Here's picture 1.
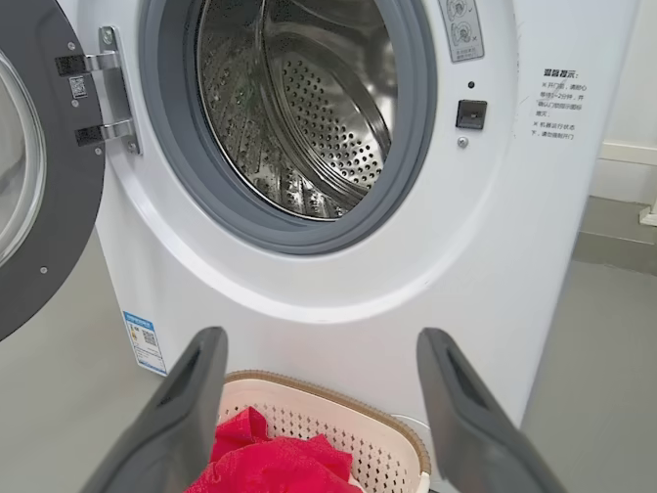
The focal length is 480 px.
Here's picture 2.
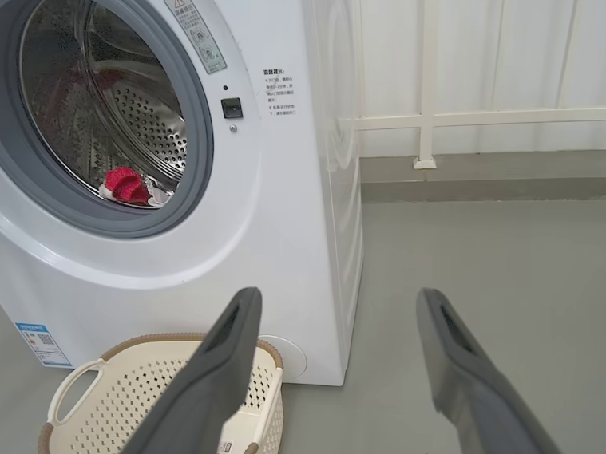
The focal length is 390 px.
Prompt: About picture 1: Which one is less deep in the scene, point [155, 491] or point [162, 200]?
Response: Point [155, 491].

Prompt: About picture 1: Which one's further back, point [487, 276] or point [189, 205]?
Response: Point [189, 205].

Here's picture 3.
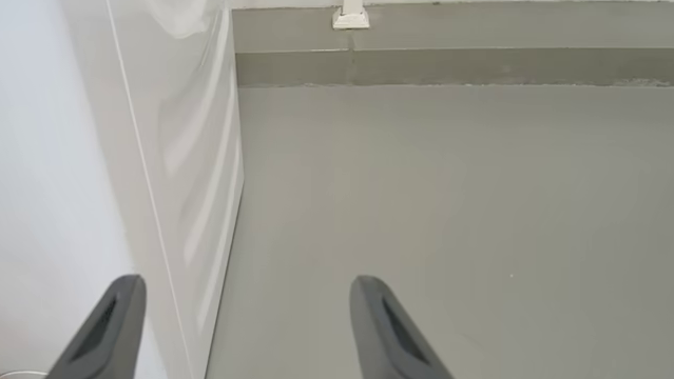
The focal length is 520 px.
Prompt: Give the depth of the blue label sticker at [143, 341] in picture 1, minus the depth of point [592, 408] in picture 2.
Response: 8.0 inches.

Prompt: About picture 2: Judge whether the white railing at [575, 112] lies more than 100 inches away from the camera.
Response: No.

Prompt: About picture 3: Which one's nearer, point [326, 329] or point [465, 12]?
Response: Point [326, 329].

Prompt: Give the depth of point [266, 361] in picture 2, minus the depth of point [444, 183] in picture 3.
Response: -10.7 inches.

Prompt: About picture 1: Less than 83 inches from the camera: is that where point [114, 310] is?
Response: Yes.

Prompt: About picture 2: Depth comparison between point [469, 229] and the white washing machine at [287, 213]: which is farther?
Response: Point [469, 229].

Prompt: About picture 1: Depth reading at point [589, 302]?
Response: 40.7 inches.

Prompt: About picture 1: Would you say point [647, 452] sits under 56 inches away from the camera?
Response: Yes.

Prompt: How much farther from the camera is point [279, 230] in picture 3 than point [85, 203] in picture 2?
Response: 4.7 inches.

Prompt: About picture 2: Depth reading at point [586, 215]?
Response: 43.2 inches.

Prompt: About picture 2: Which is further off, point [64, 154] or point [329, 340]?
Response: Point [64, 154].

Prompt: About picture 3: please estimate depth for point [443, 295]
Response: 26.2 inches.

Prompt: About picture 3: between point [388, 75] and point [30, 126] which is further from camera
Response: Point [388, 75].

